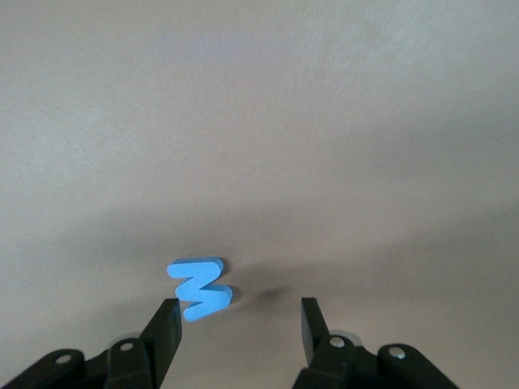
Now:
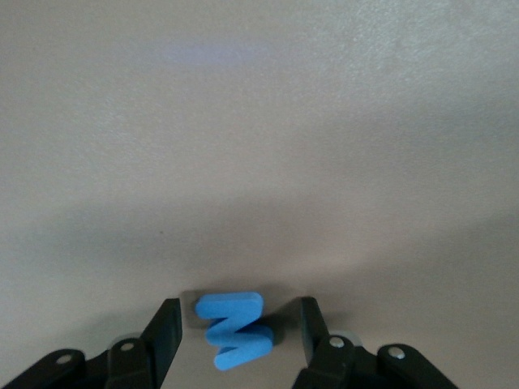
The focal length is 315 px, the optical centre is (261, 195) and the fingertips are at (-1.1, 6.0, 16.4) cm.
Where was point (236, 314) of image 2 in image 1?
[200, 274]
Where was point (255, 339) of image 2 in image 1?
[215, 294]
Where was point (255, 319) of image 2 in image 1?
[215, 278]
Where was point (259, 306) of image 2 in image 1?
[219, 267]
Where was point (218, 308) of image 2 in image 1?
[186, 269]
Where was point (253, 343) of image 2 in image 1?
[214, 298]
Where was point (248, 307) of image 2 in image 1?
[210, 268]
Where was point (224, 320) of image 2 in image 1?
[190, 279]
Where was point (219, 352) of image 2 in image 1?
[187, 306]
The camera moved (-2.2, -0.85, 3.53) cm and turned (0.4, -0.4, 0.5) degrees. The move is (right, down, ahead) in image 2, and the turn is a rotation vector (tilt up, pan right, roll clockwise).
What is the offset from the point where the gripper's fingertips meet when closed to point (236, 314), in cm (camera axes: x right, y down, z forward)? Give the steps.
Match in image 1: (200, 274)
Lens distortion: small
With the camera's turn undone = (200, 274) rotated by (-0.4, 0.4, -0.5) degrees = (203, 277)
Shift in y = 277 - 314 = -37 px
Pixels from centre = 277 - 195 = 82 px
Depth = (focal length × move down - pixels from centre × move ahead) / shift = (315 × (-0.85) - 82 × 3.53) / (-37) = (-267.75 - 289.46) / (-37) = -557.21 / (-37) = 15.1 cm
Right of the camera = (x - centre x) × depth / focal length = (236 - 261) × 15.1 / 315 = -1.2 cm
Down from the camera = (y - centre y) × depth / focal length = (314 - 195) × 15.1 / 315 = 5.7 cm
From the fingertips = (right, down, depth) - fingertips = (-1.2, 5.7, 15.1) - (-1.1, 6.0, 16.4) = (-0.1, -0.3, -1.3) cm
Would the fingertips close on that exact spot? yes
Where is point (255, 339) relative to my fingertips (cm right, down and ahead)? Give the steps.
Match in image 1: (215, 294)
Lens distortion: small
With the camera's turn undone = (215, 294) rotated by (-0.4, 0.4, -0.5) degrees = (218, 297)
Shift in y = 297 - 339 = -42 px
Pixels from centre = 297 - 195 = 102 px
Depth = (focal length × move down - pixels from centre × move ahead) / shift = (315 × (-0.85) - 102 × 3.53) / (-42) = (-267.75 - 360.06) / (-42) = -627.81 / (-42) = 14.9 cm
Right of the camera = (x - centre x) × depth / focal length = (255 - 261) × 14.9 / 315 = -0.3 cm
Down from the camera = (y - centre y) × depth / focal length = (339 - 195) × 14.9 / 315 = 6.8 cm
From the fingertips = (right, down, depth) - fingertips = (-0.3, 6.8, 14.9) - (-1.1, 6.0, 16.4) = (0.8, 0.8, -1.5) cm
Would the fingertips close on that exact spot? yes
